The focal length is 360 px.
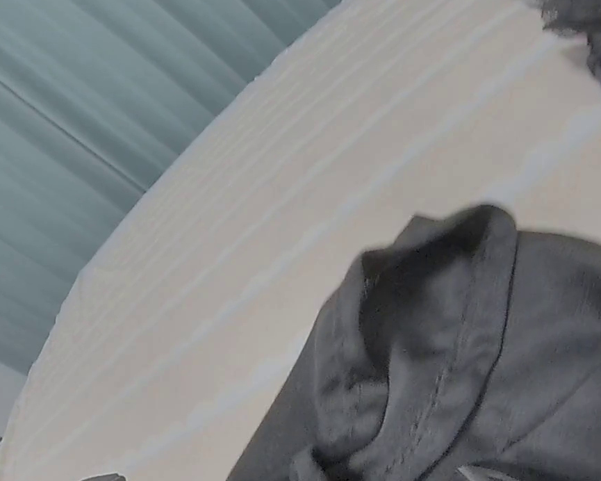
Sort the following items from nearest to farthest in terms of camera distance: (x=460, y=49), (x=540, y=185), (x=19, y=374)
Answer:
(x=540, y=185) < (x=460, y=49) < (x=19, y=374)

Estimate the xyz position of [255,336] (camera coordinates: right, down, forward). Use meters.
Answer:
(-0.026, 0.056, 0.203)

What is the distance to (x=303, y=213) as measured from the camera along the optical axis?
25.8 centimetres

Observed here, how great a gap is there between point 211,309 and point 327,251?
0.359 ft

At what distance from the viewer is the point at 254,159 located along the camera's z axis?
0.43 m

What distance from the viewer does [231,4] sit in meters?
1.12

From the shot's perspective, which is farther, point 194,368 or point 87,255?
point 87,255

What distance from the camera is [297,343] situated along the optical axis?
0.18m

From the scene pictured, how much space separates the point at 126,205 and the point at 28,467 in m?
1.21

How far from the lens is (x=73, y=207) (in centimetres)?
139.3

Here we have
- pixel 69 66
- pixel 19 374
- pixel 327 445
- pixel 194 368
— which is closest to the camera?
pixel 327 445

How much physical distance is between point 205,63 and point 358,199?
121.8 centimetres

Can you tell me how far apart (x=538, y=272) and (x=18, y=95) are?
1630mm

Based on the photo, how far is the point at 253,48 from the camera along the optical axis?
1.21 metres

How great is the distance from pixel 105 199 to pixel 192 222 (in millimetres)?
1172

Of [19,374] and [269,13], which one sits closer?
[269,13]

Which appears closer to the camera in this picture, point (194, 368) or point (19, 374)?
point (194, 368)

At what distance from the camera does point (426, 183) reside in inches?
7.39

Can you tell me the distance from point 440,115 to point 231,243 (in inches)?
7.77

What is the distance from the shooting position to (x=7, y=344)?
1.71 meters

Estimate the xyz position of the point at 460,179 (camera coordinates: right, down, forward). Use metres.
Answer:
(0.079, -0.031, 0.172)

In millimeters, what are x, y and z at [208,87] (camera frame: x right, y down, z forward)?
(-327, -560, 1258)

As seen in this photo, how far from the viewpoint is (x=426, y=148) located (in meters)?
0.21
